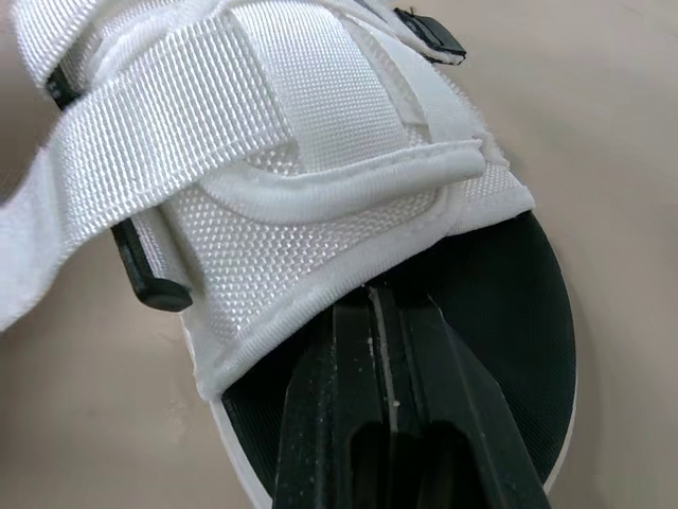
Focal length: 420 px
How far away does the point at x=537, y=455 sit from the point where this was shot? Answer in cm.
9.3 cm.
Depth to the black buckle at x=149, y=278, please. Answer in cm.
Its depth is about 7.7 cm.
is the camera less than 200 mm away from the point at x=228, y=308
Yes
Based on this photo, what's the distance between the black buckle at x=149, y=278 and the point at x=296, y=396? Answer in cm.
The distance is about 3.6 cm.
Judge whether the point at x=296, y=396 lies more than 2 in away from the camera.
Yes
